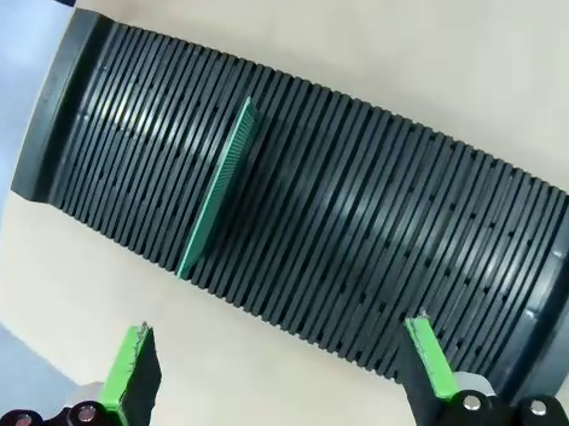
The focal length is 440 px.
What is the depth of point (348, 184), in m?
0.307
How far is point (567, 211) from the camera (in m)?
0.267
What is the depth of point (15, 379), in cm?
149.1
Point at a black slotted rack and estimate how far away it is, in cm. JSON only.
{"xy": [366, 221], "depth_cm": 30.4}
